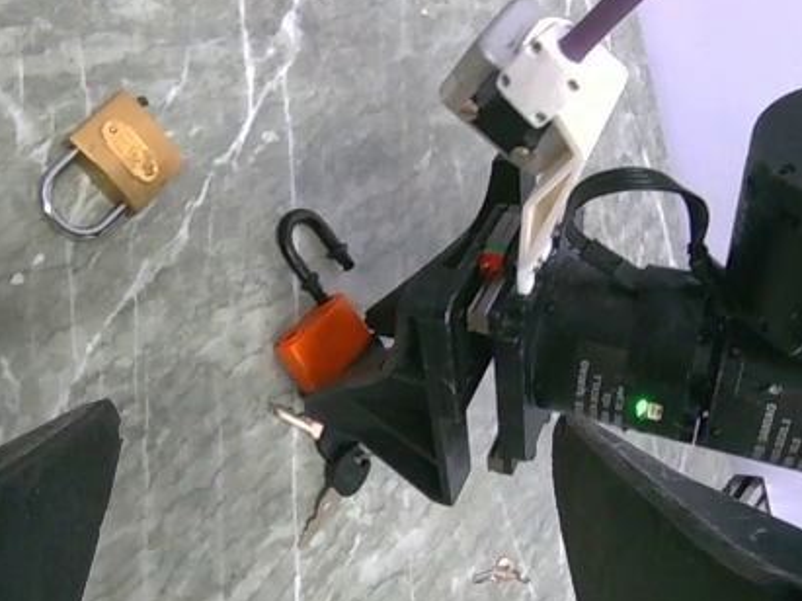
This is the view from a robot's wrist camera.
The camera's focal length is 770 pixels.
Query: If rows were numbered upward starting from the bottom edge, which of the orange-red padlock near (324, 342) or the brass padlock near (121, 141) would be in a lower-numbered row?
Result: The orange-red padlock
Query: Poking the orange-red padlock near (324, 342) so it drifts away from the brass padlock near (121, 141): left or right side, as the camera sees it?
Result: Left
Query: To reach the brass padlock near (121, 141) starting at the orange-red padlock near (324, 342), which would be the wrong way to move in the image, right or left?
Result: Right
